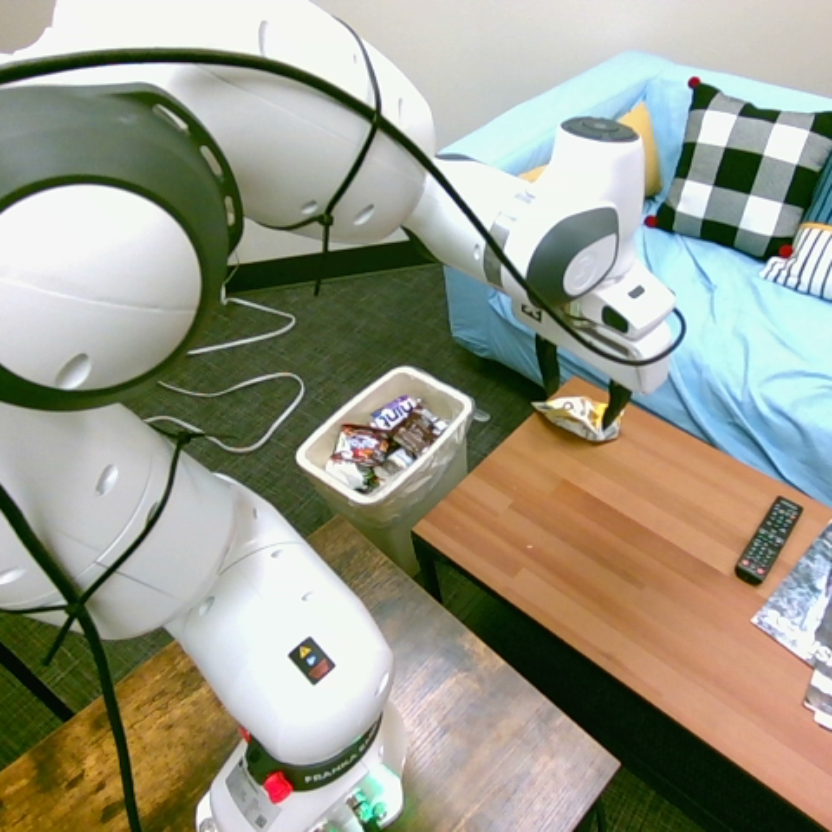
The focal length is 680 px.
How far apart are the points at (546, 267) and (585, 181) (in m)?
0.08
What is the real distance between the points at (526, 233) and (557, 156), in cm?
7.8
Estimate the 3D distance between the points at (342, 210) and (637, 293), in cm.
36.6
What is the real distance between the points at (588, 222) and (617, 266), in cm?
10.2
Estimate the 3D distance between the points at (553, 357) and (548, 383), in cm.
4.2
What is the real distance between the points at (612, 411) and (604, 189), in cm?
27.8
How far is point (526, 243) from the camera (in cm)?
54.3
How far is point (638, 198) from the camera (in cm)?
60.8
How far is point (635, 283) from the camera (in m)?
0.67
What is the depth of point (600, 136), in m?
0.56
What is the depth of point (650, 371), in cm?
68.0
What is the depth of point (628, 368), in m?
0.70
